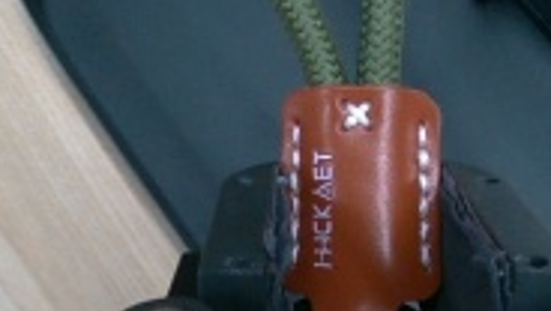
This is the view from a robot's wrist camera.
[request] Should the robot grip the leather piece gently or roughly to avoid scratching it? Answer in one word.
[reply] Gently
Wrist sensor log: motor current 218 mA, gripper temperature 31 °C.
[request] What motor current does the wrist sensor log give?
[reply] 218 mA
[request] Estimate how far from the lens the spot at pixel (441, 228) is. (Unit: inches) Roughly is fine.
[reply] 4
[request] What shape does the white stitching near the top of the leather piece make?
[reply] A small X
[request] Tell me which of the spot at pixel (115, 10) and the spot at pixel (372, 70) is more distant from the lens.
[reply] spot at pixel (115, 10)
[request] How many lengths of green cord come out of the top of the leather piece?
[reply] There are two lengths of green cord.
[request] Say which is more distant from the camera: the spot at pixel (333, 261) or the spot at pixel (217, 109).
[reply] spot at pixel (217, 109)
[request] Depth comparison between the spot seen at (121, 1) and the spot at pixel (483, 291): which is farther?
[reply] spot seen at (121, 1)
